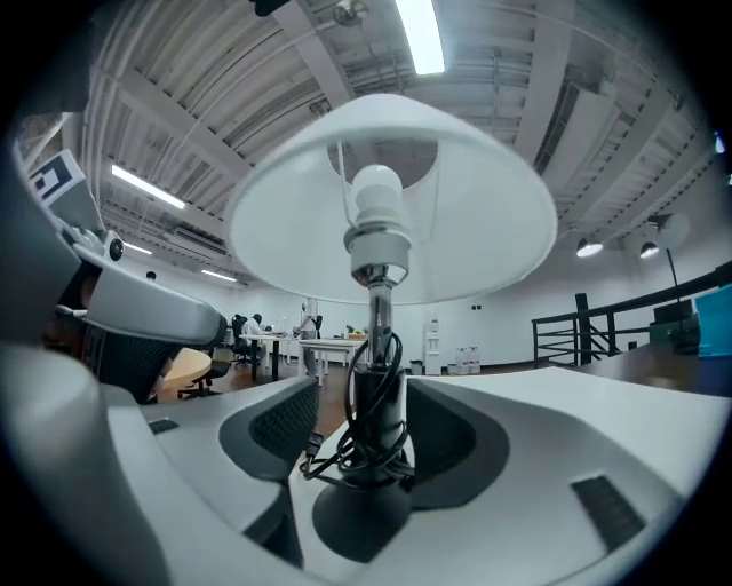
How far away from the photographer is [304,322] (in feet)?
8.49

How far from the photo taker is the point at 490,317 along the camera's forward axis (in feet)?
9.90

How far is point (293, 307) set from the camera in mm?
4409

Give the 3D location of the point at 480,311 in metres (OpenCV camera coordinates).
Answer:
(2.332, 0.407, 3.100)

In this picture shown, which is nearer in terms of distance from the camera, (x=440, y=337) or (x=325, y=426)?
(x=325, y=426)

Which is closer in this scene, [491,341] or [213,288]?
[491,341]

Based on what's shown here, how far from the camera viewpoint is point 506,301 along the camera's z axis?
2.97 metres

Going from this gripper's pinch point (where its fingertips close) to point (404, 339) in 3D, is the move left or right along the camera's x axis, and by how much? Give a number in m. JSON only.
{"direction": "right", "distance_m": 0.791}

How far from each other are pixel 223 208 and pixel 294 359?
3739mm

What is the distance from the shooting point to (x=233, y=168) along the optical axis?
1.46 meters

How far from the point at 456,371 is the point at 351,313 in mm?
2533

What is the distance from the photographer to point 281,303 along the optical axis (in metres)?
4.54

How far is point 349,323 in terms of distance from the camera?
3.96 meters

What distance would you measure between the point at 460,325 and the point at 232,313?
6396 mm

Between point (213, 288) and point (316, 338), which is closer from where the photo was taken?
point (316, 338)

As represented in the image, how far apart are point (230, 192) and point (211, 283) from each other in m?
3.18

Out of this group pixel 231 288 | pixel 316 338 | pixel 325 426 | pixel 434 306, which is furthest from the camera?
pixel 231 288

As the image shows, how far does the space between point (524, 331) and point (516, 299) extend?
0.68 metres

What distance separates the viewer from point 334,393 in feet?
7.25

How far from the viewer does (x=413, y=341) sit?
3338mm

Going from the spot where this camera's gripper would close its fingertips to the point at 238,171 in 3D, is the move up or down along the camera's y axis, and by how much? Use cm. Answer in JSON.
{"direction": "up", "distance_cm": 149.8}

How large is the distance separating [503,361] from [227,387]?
474.9cm

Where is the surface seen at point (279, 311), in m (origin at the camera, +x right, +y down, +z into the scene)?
(-2.405, 0.562, 4.507)

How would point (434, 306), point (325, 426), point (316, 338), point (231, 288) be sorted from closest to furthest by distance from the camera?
point (325, 426)
point (316, 338)
point (434, 306)
point (231, 288)

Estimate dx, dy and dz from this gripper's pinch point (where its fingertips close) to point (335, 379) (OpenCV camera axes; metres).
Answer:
(-0.526, 1.504, 2.739)

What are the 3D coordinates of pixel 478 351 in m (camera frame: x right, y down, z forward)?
(2.155, 1.149, 2.850)

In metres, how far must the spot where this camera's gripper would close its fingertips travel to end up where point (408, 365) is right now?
3.56
